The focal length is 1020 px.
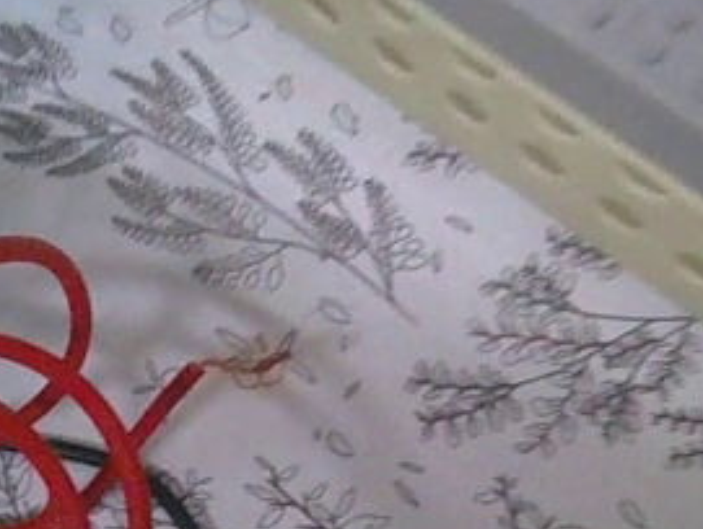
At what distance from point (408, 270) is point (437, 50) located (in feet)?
0.136

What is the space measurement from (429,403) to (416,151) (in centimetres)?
4.6

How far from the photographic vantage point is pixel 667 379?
17.3 cm

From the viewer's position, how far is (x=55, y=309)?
0.182 meters

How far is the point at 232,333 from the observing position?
0.586 ft

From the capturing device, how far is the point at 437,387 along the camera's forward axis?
0.174 meters

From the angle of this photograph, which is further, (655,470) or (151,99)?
(151,99)

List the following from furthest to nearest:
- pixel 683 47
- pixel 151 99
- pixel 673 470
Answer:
pixel 151 99
pixel 673 470
pixel 683 47

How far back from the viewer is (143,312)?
0.181m

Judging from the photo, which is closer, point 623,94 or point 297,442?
point 623,94

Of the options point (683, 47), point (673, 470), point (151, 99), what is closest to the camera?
point (683, 47)

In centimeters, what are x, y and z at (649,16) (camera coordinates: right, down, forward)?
(2.9, -2.4, 10.2)

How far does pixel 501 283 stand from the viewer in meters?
0.179

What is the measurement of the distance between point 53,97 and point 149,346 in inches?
2.10

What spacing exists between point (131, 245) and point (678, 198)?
0.095 meters

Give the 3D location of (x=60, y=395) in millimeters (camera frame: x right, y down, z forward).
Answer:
(-47, 21, 162)

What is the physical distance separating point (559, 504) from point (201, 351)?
67 millimetres

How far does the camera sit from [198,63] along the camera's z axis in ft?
0.643

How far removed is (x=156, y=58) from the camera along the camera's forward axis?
19.7 cm

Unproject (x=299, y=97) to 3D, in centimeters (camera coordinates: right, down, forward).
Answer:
(-1.0, -3.1, 19.3)

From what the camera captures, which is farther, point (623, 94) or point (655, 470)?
point (655, 470)

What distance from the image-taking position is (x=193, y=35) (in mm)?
198
